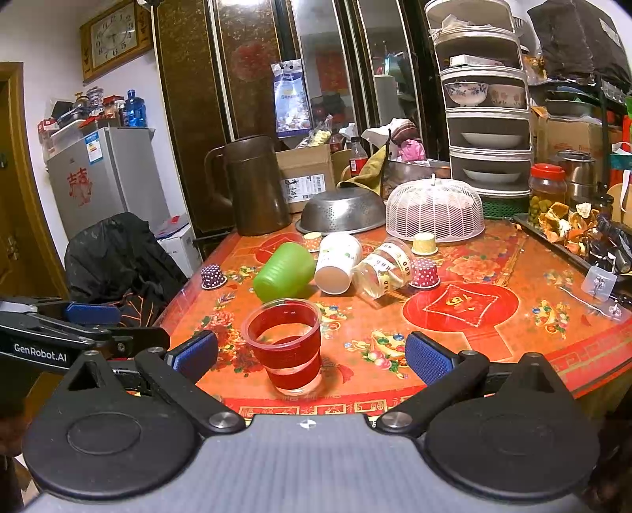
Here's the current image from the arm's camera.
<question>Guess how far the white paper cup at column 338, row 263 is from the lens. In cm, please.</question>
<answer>39.2</answer>
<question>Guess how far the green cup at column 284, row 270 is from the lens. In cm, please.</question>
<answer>39.4</answer>
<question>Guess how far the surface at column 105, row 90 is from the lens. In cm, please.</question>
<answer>142.3</answer>
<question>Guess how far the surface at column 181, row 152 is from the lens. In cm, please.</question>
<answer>121.3</answer>
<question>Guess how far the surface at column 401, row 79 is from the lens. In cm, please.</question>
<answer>110.0</answer>
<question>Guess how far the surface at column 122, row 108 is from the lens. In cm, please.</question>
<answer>127.9</answer>
